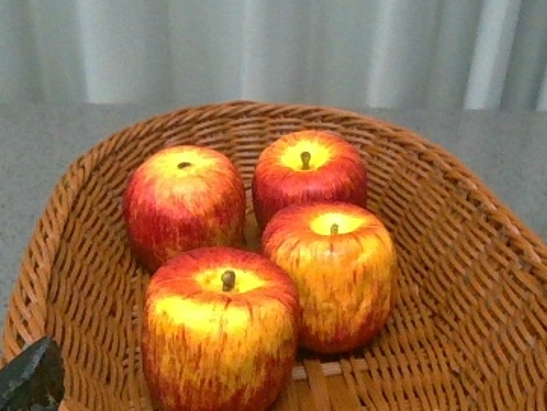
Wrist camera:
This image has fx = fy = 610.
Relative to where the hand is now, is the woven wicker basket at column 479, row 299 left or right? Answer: right
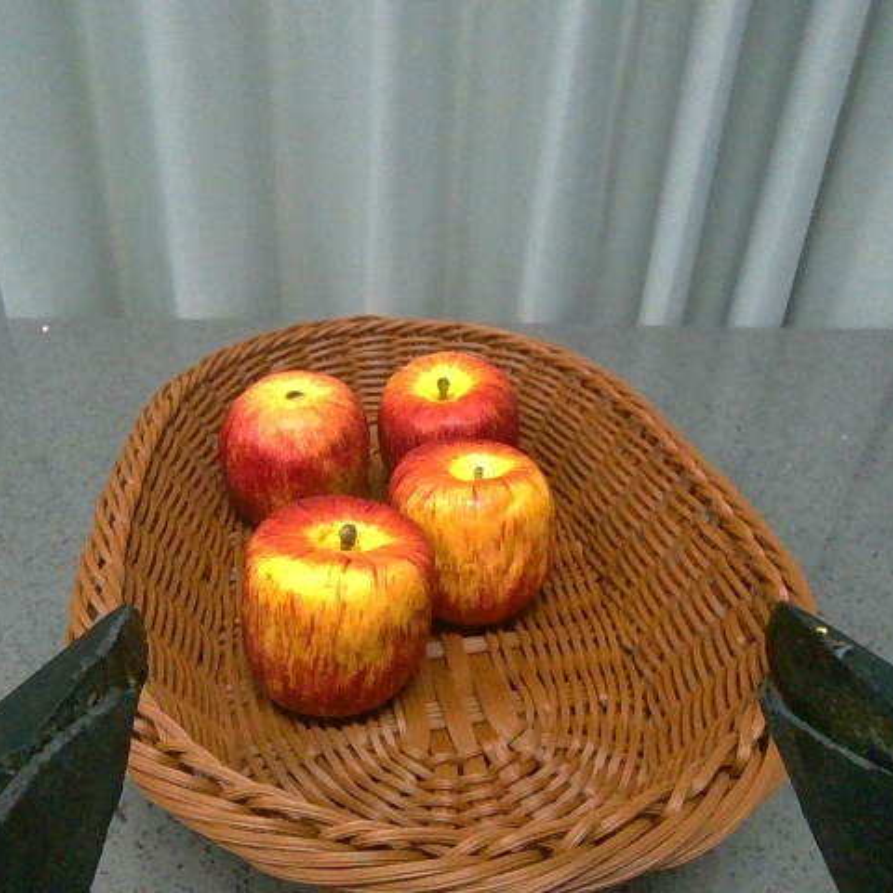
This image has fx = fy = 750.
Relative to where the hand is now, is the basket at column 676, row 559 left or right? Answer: right
